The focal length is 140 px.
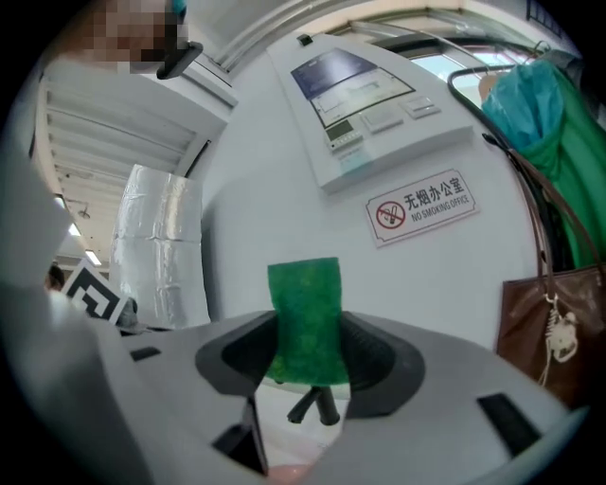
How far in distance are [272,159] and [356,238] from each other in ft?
1.472

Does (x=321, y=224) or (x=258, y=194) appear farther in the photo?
(x=258, y=194)

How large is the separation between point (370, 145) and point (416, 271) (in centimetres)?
30.4

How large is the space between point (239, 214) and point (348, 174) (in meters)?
0.465

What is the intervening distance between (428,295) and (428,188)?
235 mm

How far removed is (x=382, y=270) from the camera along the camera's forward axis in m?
0.291

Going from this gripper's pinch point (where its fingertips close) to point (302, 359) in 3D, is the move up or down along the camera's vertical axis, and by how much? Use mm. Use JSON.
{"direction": "down", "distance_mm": 41}

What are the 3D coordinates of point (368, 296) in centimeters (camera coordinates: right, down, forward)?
(13.7, 12.5, 29.6)

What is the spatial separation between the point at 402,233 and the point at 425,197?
0.100 metres

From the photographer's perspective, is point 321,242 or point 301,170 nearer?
point 321,242

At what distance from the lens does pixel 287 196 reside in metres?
0.451

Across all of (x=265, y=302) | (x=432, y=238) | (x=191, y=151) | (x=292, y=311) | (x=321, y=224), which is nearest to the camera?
(x=292, y=311)

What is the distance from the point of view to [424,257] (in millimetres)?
249

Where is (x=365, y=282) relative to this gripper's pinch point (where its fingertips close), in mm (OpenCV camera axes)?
(138, 43, 197)

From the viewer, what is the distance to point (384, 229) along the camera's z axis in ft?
0.982

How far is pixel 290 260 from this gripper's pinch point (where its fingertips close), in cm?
30.8

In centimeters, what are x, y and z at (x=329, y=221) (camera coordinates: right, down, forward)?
(5.5, -5.1, 37.1)

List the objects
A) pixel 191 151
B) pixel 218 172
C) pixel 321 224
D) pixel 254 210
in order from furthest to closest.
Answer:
pixel 191 151, pixel 218 172, pixel 254 210, pixel 321 224

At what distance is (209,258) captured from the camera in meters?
0.644

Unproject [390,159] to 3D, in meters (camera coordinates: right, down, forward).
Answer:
(0.194, -0.190, 0.282)

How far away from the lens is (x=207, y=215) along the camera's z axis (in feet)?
2.392

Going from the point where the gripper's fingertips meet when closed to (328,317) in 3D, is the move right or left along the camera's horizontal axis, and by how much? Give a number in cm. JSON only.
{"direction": "right", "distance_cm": 2.2}

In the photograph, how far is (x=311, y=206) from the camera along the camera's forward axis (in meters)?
0.403

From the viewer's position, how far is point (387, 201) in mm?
303

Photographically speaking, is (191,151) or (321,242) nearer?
(321,242)

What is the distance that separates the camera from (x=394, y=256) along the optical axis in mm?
282
